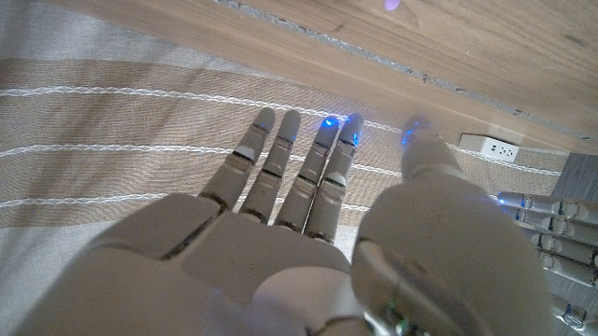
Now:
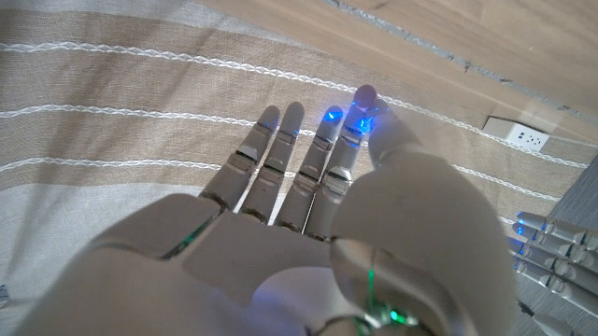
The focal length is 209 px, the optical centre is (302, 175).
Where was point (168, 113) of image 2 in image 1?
[157, 146]
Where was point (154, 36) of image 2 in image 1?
[146, 77]
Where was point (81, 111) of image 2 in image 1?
[69, 149]
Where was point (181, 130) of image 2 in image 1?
[169, 162]
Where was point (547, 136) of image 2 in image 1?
[517, 148]
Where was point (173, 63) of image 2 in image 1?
[163, 99]
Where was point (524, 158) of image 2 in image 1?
[502, 170]
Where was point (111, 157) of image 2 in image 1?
[96, 193]
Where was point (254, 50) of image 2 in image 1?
[240, 85]
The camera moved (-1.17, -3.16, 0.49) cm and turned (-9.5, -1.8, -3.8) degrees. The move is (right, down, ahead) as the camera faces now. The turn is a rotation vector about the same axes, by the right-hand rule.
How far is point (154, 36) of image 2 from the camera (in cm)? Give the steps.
Match in image 1: (146, 77)
Lens distortion: small, but non-square pixels can throw off triangulation
Depth by eye ≈ 38.7 cm
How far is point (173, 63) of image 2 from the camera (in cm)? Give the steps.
Match in image 1: (163, 99)
Lens distortion: small, but non-square pixels can throw off triangulation
Depth by eye ≈ 40.6 cm
